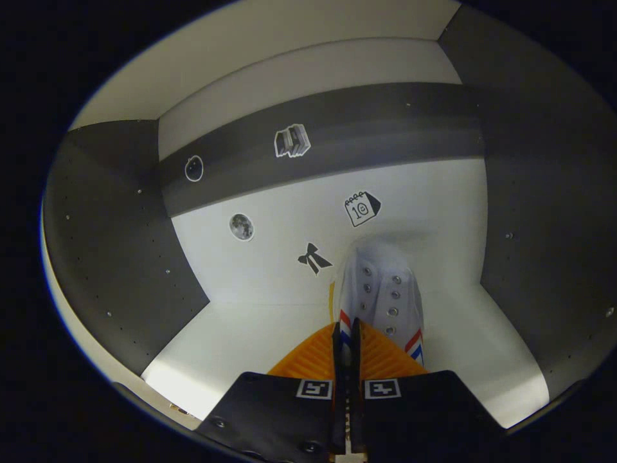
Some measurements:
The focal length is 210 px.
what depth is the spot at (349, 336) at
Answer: 118 mm
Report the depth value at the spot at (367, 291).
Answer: 146 mm
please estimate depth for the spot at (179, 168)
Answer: 279 mm
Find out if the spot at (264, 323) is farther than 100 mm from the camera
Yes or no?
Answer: yes
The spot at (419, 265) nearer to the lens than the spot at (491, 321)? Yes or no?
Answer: no
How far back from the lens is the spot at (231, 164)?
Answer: 255 mm
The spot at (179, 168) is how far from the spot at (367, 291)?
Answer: 343 mm
